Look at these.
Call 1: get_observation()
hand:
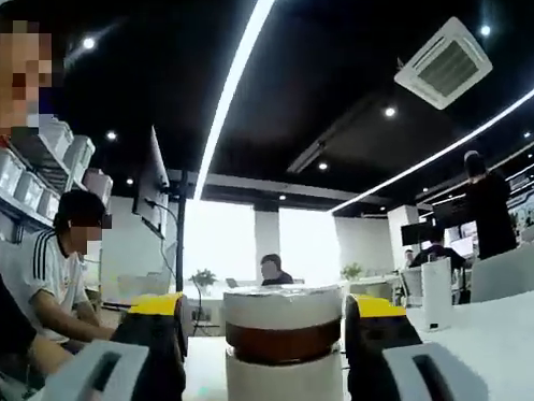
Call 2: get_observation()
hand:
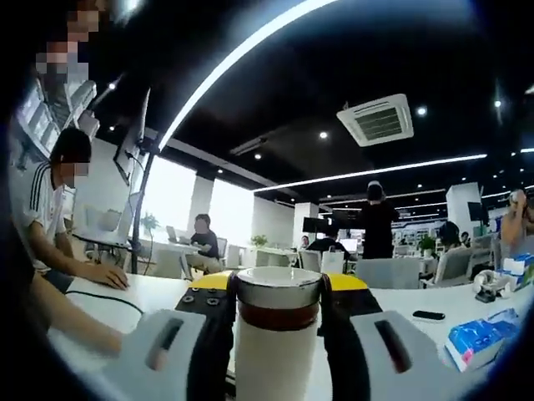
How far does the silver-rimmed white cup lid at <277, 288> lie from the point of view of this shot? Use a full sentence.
Relative to the camera, the silver-rimmed white cup lid at <277, 288> sits at a depth of 9 cm.
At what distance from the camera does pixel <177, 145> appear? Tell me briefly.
Pixel <177, 145> has a depth from the camera of 355 cm.
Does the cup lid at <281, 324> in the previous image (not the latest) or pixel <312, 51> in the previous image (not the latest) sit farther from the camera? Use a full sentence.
Between the cup lid at <281, 324> in the previous image (not the latest) and pixel <312, 51> in the previous image (not the latest), the object deeper in the scene is pixel <312, 51> in the previous image (not the latest).
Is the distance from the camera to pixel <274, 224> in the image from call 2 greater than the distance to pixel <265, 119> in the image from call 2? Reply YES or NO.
YES
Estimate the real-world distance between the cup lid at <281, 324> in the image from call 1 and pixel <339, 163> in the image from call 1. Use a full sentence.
Taking depth into account, the cup lid at <281, 324> in the image from call 1 and pixel <339, 163> in the image from call 1 are 407 cm apart.
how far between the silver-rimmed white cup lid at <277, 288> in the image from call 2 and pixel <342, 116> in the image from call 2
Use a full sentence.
Measured point to point, the silver-rimmed white cup lid at <277, 288> in the image from call 2 and pixel <342, 116> in the image from call 2 are 243 cm apart.
